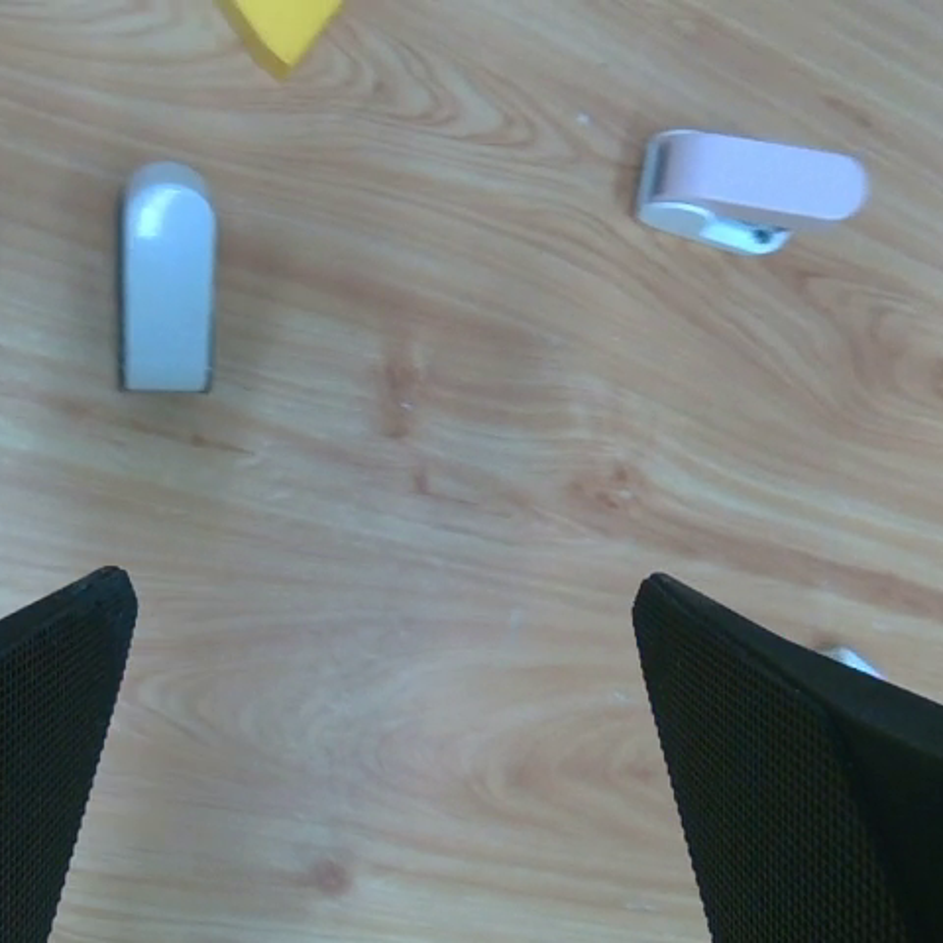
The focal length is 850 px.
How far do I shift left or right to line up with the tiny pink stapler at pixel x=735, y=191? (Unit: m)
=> Right: 0.112 m.
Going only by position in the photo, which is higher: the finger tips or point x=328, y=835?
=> The finger tips.
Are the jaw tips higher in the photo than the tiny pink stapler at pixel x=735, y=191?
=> No.
